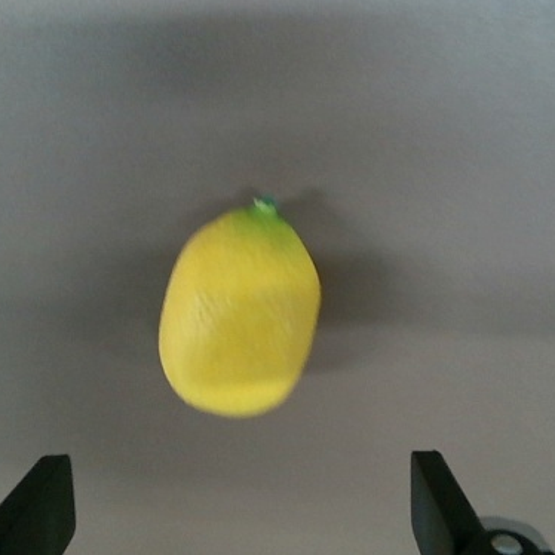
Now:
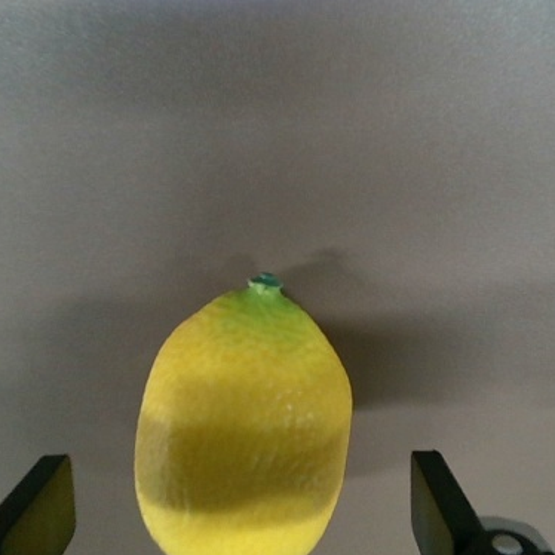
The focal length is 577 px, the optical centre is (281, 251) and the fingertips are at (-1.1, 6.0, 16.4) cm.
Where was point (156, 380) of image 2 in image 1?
[183, 263]
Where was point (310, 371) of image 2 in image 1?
[293, 264]
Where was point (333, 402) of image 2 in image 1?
[308, 287]
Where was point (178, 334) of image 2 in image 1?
[198, 234]
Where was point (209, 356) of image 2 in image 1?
[224, 246]
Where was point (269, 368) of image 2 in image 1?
[265, 258]
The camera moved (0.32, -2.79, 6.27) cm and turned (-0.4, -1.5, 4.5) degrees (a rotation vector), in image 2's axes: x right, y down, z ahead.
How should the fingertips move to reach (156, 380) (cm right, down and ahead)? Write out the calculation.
Same point in image 1: (183, 263)
Lens distortion: small
Corrected for the turn = (183, 263) rotated by (0.4, 1.5, -4.5) degrees = (200, 266)
Parallax in y = 266 − 380 = -114 px
Pixels from centre = 266 − 251 = 15 px
Depth = (focal length × move down − pixels from centre × move ahead) / parallax = (577 × (-2.79) − 15 × 6.27) / (-114) = (-1609.83 − 94.05) / (-114) = -1703.88 / (-114) = 14.9 cm
Right of the camera = (x − centre x) × depth / focal length = (156 − 281) × 14.9 / 577 = -3.2 cm
Down from the camera = (y − centre y) × depth / focal length = (380 − 251) × 14.9 / 577 = 3.3 cm
From the fingertips = (right, down, depth) − fingertips = (-3.2, 3.3, 14.9) − (-1.1, 6.0, 16.4) = (-2.1, -2.7, -1.5) cm
Would the fingertips close on that exact spot? no
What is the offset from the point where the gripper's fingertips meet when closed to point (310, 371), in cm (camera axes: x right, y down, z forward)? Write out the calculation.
Same point in image 1: (293, 264)
Lens distortion: small
Corrected for the turn = (293, 264) rotated by (0.4, 1.5, -4.5) degrees = (309, 258)
Parallax in y = 258 − 371 = -113 px
Pixels from centre = 258 − 251 = 7 px
Depth = (focal length × move down − pixels from centre × move ahead) / parallax = (577 × (-2.79) − 7 × 6.27) / (-113) = (-1609.83 − 43.89) / (-113) = -1653.72 / (-113) = 14.6 cm
Right of the camera = (x − centre x) × depth / focal length = (310 − 281) × 14.6 / 577 = 0.7 cm
Down from the camera = (y − centre y) × depth / focal length = (371 − 251) × 14.6 / 577 = 3.0 cm
From the fingertips = (right, down, depth) − fingertips = (0.7, 3.0, 14.6) − (-1.1, 6.0, 16.4) = (1.8, -3.0, -1.8) cm
Would the fingertips close on that exact spot? no
